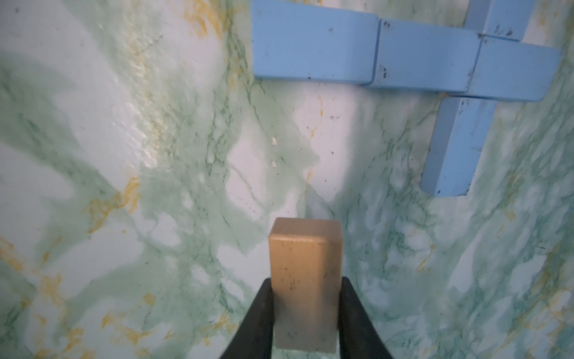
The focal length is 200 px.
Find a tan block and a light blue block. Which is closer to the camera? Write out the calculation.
Tan block: at (305, 242), depth ≈ 7.4 cm
Light blue block: at (465, 116), depth ≈ 12.4 cm
Comparison: 7.4 < 12.4
Answer: tan block
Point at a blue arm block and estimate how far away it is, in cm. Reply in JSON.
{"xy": [515, 69], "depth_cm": 12.1}
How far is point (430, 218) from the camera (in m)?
0.166
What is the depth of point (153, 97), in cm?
10.1
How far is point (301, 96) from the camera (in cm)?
11.5
